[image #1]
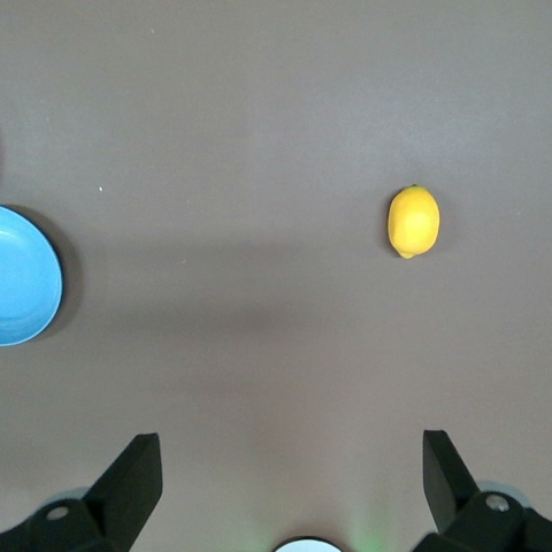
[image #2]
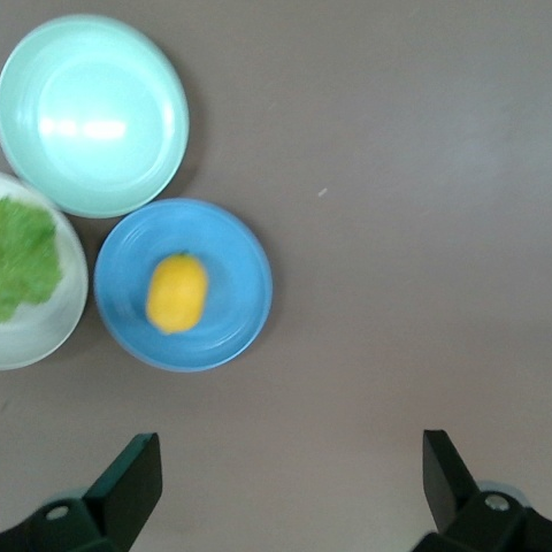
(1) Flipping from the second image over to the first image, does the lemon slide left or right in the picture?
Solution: right
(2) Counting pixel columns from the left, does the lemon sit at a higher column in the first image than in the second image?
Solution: yes
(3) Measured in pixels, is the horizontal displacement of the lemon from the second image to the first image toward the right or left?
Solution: right
